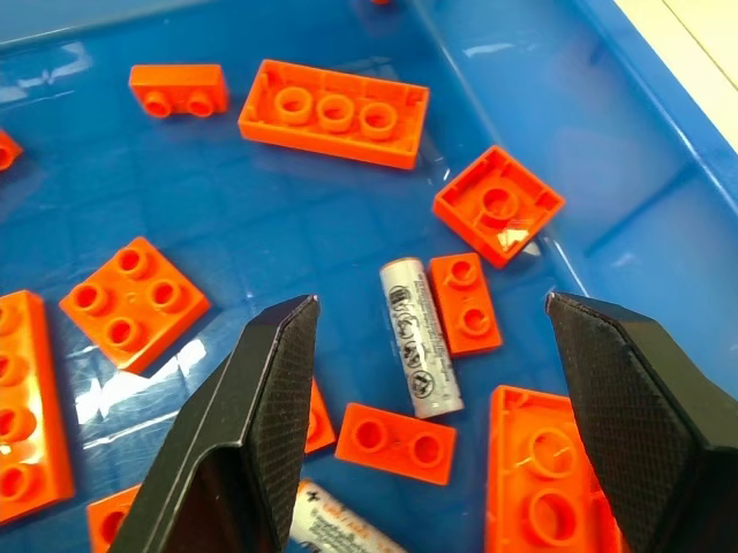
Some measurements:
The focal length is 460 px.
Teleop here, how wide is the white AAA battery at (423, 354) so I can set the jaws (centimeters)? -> 1.4 centimeters wide.
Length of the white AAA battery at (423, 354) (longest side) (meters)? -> I'd put the white AAA battery at (423, 354) at 0.049 meters.
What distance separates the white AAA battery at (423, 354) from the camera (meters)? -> Roughly 0.137 meters from the viewpoint.
